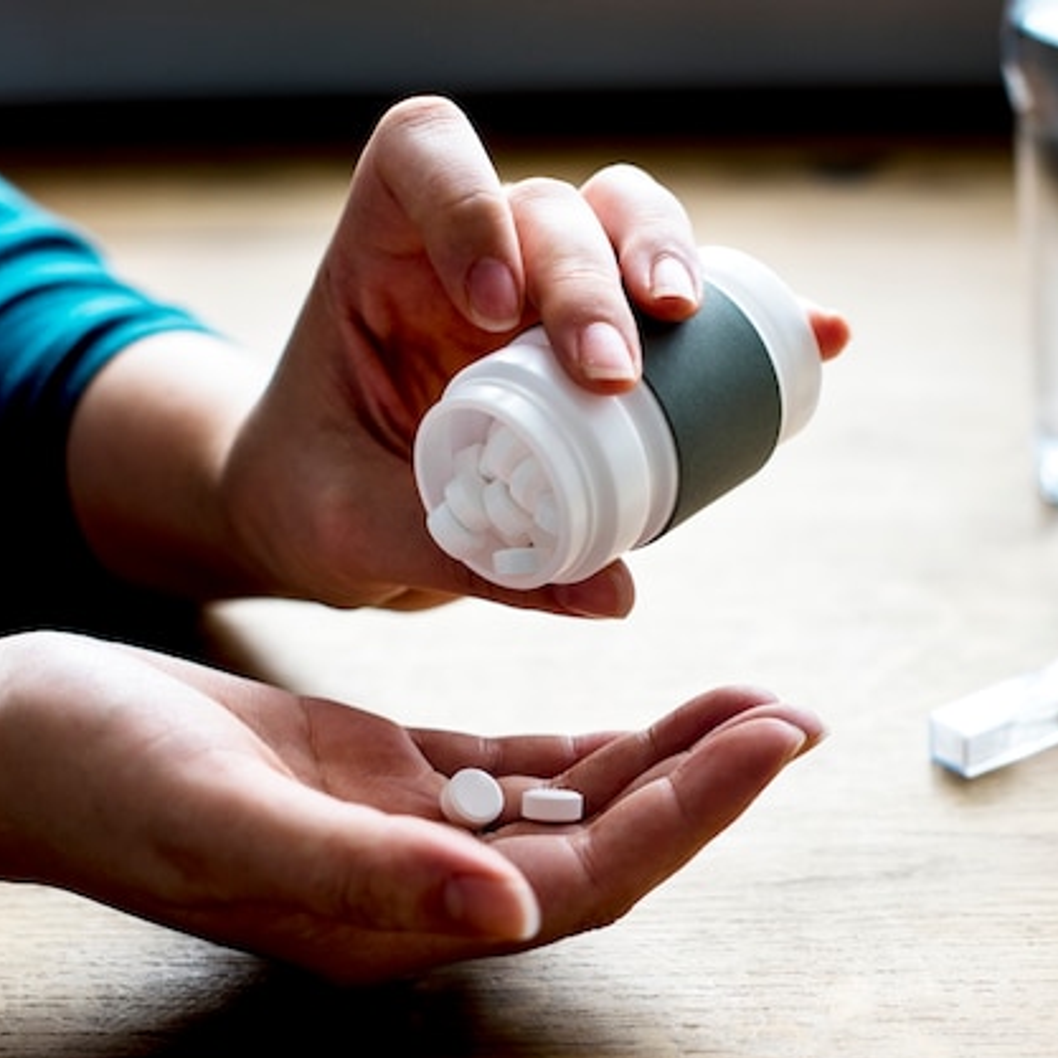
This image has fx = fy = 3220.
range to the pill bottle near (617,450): 57cm
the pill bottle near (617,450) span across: 4cm
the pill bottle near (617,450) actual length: 8cm
